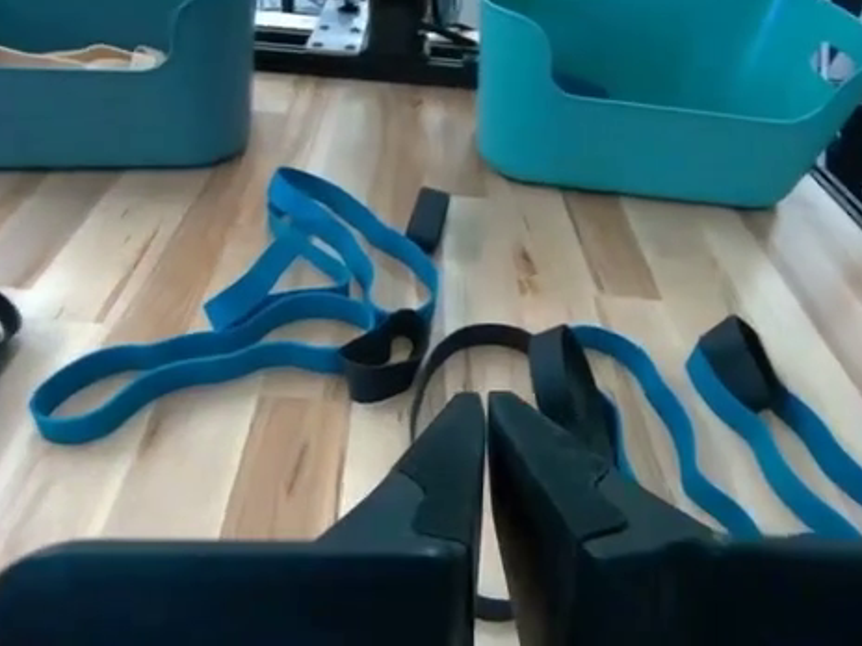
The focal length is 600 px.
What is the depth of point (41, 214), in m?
0.369
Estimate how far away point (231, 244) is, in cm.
36.3
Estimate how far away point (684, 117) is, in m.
0.399
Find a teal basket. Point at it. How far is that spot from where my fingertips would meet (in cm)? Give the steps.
Where the fingertips would meet: pixel (490, 422), depth ≈ 11.0 cm
Teal basket: pixel (599, 71), depth ≈ 55.4 cm
Forward = object depth - fingertip depth = 55.4 - 11.0 = 44.4 cm
Right of the fingertips ≈ 14.1 cm
Down from the fingertips ≈ -24.6 cm
Total distance = √(forward² + right² + down²) = √(44.4² + 14.1² + (-24.6)²) = 52.7 cm
